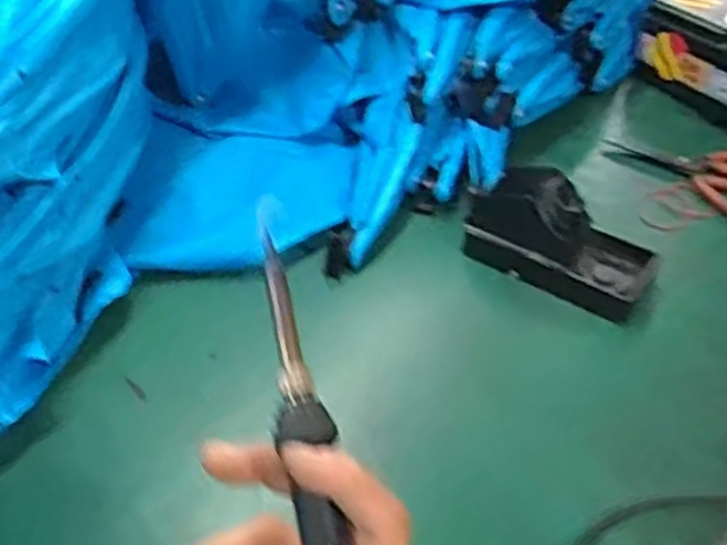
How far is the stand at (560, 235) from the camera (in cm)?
65.9
